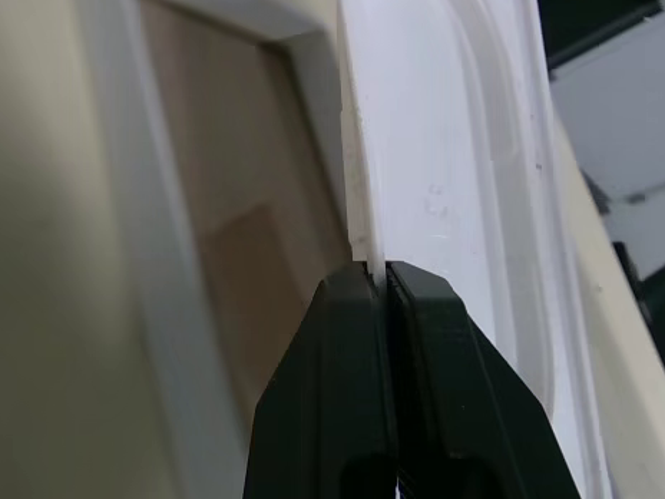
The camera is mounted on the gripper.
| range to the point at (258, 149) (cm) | 18.6 |
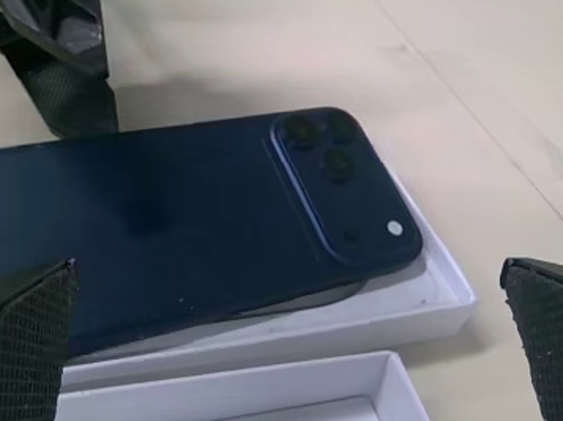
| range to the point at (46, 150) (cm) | 22.1 |
